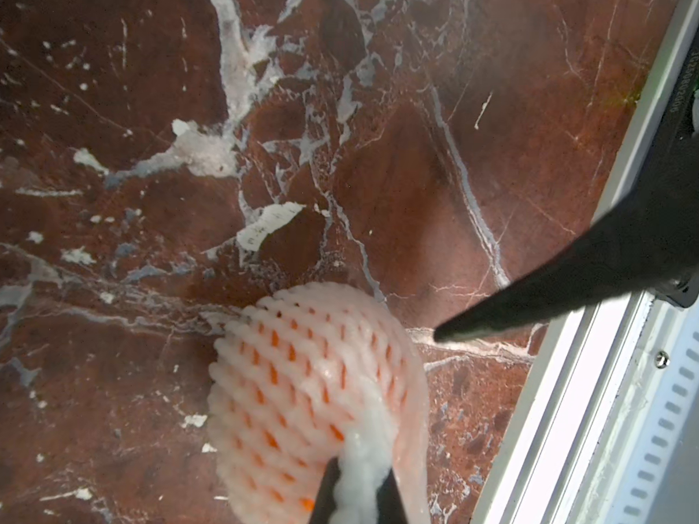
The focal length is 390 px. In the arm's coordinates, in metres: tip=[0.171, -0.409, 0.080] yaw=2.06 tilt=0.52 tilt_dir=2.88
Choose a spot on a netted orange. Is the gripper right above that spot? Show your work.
Netted orange: pixel (288, 387)
Spot straight below the gripper: (300, 374)
Error right in the image ≈ -0.016 m
Error up in the image ≈ 0.020 m (as if seen from straight overhead; perspective puts the point's pixel below the landing spot)
Image right, in the arm's axes = (cos(yaw), sin(yaw)) = (cos(2.06), sin(2.06)) = (-0.470, 0.883)
Image up, in the arm's axes = (-sin(yaw), cos(yaw)) = (-0.883, -0.470)
Move = error right × image right + error up × image up = -0.016 × (-0.470, 0.883) + 0.020 × (-0.883, -0.470) = (-0.010, -0.024) m
Goal = tip + move = (0.171, -0.409) + (-0.010, -0.024) = (0.161, -0.433) m
Distance to move = √((-0.010)² + (-0.024)²) = 0.026 m
Lined up (within 0.02 m)? 0.026 ≥ 0.02, so no
